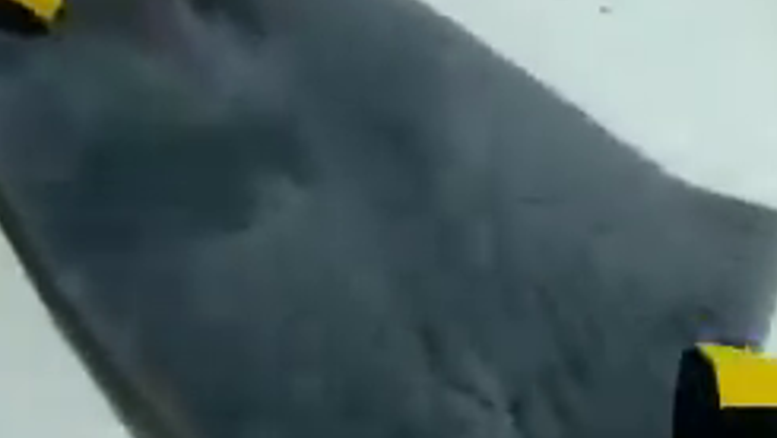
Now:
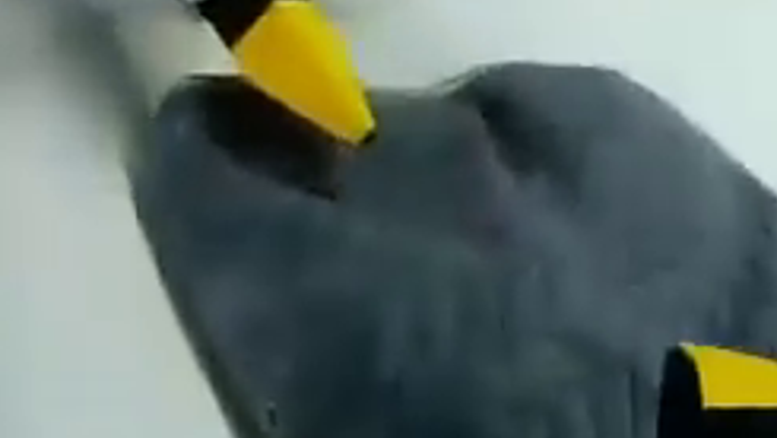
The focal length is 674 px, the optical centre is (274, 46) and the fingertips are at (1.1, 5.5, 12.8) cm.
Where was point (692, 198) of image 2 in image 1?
[362, 27]
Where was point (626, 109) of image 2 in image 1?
out of view
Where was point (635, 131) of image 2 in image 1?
out of view
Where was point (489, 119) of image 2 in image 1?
out of view
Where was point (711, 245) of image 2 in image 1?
[382, 61]
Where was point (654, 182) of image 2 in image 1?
[325, 17]
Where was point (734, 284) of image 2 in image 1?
[406, 90]
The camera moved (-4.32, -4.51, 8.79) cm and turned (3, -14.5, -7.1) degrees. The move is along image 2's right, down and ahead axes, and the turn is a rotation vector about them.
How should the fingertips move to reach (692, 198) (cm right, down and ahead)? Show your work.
Match in image 1: (362, 27)
Lens distortion: too large to triangulate
Depth ≈ 24.4 cm
Right of the camera ≈ 18.0 cm
Down from the camera ≈ 6.5 cm
Offset = (right, down, depth) - fingertips = (18.0, 6.5, 24.4) - (1.1, 5.5, 12.8) = (16.9, 1.0, 11.6) cm
Is that point where the fingertips would close? no
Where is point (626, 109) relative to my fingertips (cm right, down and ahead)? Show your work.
Match in image 1: out of view, so can't triangulate
Depth ≈ 29.4 cm
Right of the camera ≈ 17.1 cm
Down from the camera ≈ 3.1 cm
Offset = (right, down, depth) - fingertips = (17.1, 3.1, 29.4) - (1.1, 5.5, 12.8) = (16.0, -2.4, 16.6) cm
Is that point where the fingertips would close? no
